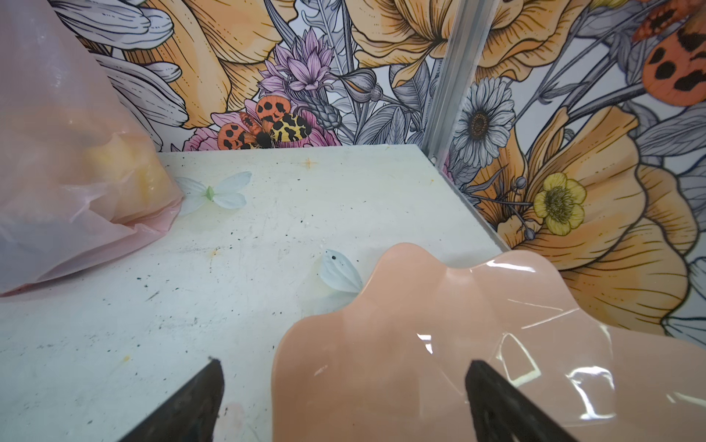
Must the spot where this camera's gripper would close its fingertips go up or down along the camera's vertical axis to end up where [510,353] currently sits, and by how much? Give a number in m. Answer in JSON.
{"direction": "down", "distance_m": 0.035}

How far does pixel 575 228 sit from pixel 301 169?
0.344 metres

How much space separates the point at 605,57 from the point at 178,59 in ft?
1.576

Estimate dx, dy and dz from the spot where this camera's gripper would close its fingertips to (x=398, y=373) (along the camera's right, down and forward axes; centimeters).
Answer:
(3.6, 4.3, 8.0)

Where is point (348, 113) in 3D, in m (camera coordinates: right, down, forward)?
(0.003, -0.186, 0.423)

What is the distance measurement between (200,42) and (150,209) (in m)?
0.217

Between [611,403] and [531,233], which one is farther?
[531,233]

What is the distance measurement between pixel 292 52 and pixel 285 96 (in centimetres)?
5.6

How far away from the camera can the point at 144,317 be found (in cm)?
20.3

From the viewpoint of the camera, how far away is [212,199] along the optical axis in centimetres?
31.2

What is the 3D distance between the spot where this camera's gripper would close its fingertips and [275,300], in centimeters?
14.0

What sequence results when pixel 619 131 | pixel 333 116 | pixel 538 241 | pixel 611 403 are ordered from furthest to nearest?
pixel 333 116 → pixel 538 241 → pixel 619 131 → pixel 611 403

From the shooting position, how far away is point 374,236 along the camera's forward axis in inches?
11.13

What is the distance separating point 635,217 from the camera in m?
0.222

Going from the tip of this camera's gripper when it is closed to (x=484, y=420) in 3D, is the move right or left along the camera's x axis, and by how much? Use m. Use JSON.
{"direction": "right", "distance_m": 0.046}

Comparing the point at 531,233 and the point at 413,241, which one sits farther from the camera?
the point at 531,233

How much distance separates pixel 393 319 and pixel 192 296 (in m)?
0.175

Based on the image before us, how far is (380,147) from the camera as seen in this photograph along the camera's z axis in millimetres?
437

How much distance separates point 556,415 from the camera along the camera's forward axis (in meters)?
0.164

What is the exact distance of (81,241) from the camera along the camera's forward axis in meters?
0.199

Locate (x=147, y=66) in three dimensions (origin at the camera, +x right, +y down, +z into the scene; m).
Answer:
(-0.262, -0.202, 0.325)

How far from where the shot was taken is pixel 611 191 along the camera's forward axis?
237 millimetres

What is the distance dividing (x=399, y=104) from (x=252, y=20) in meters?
0.249

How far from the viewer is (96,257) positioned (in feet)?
0.727

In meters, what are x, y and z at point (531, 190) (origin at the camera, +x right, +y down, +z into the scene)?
(0.238, -0.049, 0.317)

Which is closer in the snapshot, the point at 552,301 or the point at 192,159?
the point at 552,301

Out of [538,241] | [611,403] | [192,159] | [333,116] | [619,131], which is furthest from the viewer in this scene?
[333,116]
